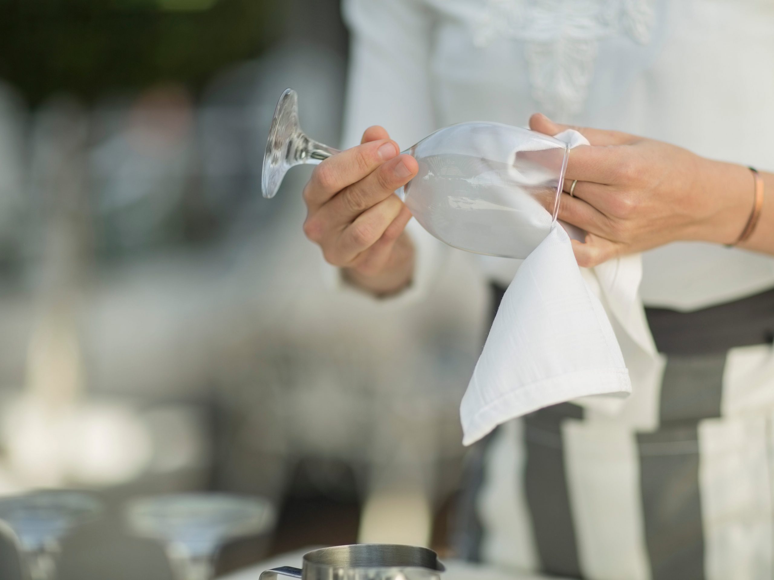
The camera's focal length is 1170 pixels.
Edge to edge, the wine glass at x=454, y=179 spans 7.6 cm.
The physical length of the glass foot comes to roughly 7.7 cm.
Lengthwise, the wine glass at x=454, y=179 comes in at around 19.2 cm.
